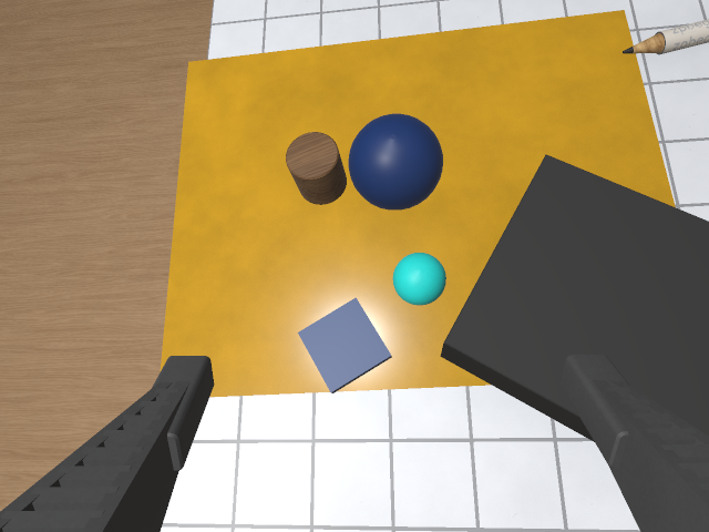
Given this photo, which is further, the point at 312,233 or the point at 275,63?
the point at 275,63

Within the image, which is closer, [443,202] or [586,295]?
[586,295]

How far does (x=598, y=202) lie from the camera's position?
338 mm

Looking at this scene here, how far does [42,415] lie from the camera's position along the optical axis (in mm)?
1260

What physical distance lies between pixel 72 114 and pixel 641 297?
169.4 cm

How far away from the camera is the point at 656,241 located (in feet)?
1.065

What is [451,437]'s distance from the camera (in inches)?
14.19

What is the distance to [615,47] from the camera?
444 millimetres

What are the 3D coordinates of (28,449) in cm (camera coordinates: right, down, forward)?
(-80.1, 45.0, 123.7)

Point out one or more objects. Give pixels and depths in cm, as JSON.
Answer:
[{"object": "marker", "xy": [674, 39], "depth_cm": 42.0}, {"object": "cylinder", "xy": [317, 167], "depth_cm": 38.9}, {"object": "ball", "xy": [396, 162], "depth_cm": 35.8}, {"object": "box", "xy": [591, 297], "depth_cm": 31.9}, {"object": "tile", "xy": [345, 345], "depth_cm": 38.1}]

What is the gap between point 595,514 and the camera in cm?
33.4

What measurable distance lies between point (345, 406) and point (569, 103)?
31.5 centimetres

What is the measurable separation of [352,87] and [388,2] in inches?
3.99

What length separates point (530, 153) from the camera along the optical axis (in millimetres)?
422

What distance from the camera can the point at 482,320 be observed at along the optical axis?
0.323m

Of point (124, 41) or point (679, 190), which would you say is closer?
point (679, 190)

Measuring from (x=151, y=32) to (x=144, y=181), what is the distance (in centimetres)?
53.9

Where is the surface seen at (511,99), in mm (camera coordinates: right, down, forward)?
(137, -146, 441)
